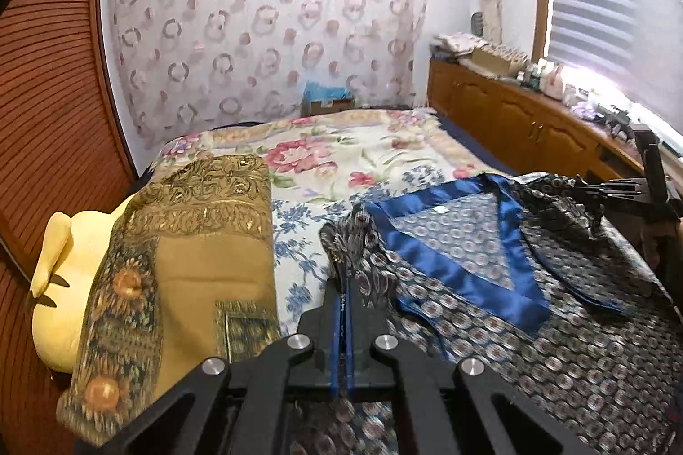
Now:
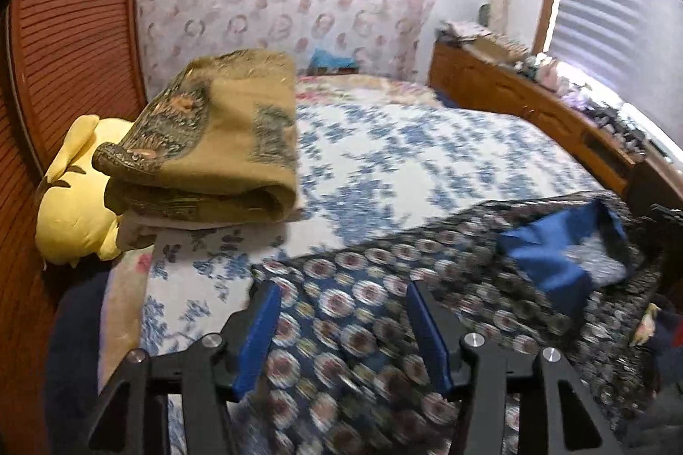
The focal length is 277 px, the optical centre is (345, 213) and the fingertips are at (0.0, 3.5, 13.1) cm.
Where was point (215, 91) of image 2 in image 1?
[161, 275]
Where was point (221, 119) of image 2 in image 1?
[177, 332]
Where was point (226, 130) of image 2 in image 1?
[188, 353]
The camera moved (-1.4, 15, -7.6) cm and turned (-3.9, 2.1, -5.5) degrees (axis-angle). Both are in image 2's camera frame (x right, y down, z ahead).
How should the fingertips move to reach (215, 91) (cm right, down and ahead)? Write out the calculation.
Match in image 1: (161, 275)
Lens distortion: too large to triangulate
Depth by eye ≈ 25.0 cm
Right of the camera ≈ -13.7 cm
Down from the camera ≈ -13.0 cm
From the fingertips = (right, down, depth) - fingertips = (-13.7, -13.0, 25.0) - (0.0, 3.5, 13.1) = (-13.7, -16.5, 11.9) cm
Between the fingers? no
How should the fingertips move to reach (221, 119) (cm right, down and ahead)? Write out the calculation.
Match in image 1: (177, 332)
Lens distortion: too large to triangulate
Depth by eye ≈ 23.3 cm
Right of the camera ≈ -11.8 cm
Down from the camera ≈ -9.0 cm
From the fingertips = (right, down, depth) - fingertips = (-11.8, -9.0, 23.3) - (0.0, 3.5, 13.1) = (-11.8, -12.5, 10.2) cm
Between the fingers? no
